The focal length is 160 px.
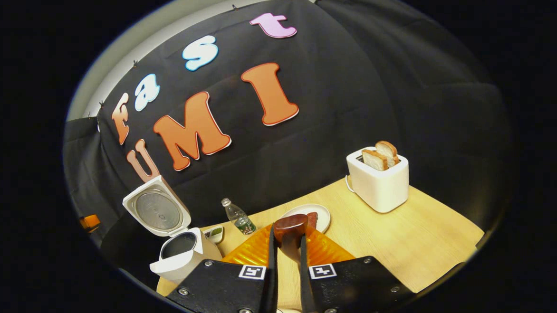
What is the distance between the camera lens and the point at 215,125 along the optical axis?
1.962ft

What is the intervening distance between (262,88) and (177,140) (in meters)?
0.471

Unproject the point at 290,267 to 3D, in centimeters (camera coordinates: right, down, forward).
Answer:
(2.6, 33.0, 29.8)

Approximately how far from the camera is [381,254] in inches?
8.31

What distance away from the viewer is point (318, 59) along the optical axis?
1.747 feet

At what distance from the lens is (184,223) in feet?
1.463

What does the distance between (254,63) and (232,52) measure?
0.430 feet

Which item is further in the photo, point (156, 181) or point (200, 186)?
point (200, 186)

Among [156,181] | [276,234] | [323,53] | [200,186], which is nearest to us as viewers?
[276,234]

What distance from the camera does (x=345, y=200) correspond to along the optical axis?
1.573 feet

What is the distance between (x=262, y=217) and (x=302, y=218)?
1.839ft

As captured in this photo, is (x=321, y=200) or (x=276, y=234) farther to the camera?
(x=321, y=200)

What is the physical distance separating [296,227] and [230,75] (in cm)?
66.4

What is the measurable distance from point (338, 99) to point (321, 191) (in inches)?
17.85

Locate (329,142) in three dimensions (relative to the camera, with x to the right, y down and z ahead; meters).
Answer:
(0.216, -0.067, 0.626)

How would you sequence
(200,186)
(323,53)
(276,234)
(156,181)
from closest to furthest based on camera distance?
(276,234), (156,181), (323,53), (200,186)

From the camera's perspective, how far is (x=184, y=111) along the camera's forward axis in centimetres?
57.0

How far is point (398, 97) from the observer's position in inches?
19.88

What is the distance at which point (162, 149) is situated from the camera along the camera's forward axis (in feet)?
2.028

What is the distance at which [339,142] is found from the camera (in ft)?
2.049

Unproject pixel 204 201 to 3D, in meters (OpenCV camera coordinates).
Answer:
(-0.389, 0.266, 0.702)

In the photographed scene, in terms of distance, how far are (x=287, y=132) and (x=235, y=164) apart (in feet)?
0.905
